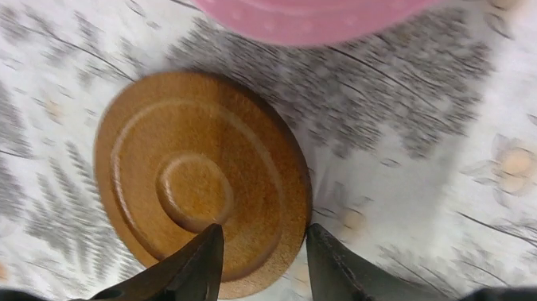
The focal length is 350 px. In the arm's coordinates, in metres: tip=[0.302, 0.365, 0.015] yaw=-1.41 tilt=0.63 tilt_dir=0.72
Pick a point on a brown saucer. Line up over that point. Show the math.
Brown saucer: at (200, 162)
Where the gripper would land: (265, 231)
Offset right in the image: about -0.030 m
Offset up in the image: about 0.028 m
Image right, in the arm's axes = (cos(yaw), sin(yaw)) = (cos(-1.41), sin(-1.41)) = (0.160, -0.987)
Image up, in the arm's axes = (-sin(yaw), cos(yaw)) = (0.987, 0.160)
Move = offset right * image right + offset up * image up = -0.030 * (0.160, -0.987) + 0.028 * (0.987, 0.160) = (0.023, 0.034) m
Goal = tip + move = (0.302, 0.365) + (0.023, 0.034) = (0.325, 0.399) m
Distance to move = sqrt(0.023^2 + 0.034^2) = 0.041 m
Already lined up (within 0.02 m)? 0.041 >= 0.02, so no
